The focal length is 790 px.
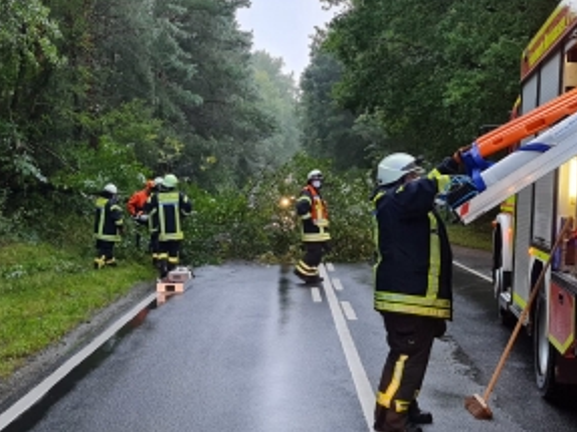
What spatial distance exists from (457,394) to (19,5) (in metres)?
9.55

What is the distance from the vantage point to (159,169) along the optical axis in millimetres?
27793

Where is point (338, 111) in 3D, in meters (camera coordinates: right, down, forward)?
(2.76, -5.96, 45.70)

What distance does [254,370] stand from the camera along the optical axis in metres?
7.25

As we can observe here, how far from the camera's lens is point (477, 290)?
13.3 meters

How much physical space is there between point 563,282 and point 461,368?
2213 millimetres

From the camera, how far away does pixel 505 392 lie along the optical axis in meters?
6.81

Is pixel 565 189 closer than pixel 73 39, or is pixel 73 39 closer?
pixel 565 189

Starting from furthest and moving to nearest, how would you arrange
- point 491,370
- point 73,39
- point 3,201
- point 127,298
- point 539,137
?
point 73,39
point 3,201
point 127,298
point 491,370
point 539,137

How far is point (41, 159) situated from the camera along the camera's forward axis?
20.3m

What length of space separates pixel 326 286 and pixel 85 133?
12.8 meters

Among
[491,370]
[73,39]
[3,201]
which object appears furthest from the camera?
[73,39]

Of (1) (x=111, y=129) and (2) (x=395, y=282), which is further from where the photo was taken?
(1) (x=111, y=129)

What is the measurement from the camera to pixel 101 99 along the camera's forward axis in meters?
25.8

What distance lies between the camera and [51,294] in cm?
1073

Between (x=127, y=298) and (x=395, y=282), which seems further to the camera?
(x=127, y=298)

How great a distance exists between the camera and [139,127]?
21877 millimetres

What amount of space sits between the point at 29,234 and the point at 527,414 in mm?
13282

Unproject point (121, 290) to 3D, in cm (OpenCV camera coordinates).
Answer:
(-251, 111, 1172)

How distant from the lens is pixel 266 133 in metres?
37.1

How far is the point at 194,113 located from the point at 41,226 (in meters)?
16.3

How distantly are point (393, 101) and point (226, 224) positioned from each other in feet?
34.5

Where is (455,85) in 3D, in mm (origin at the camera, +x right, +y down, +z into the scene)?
(4215, -3371, 21018)
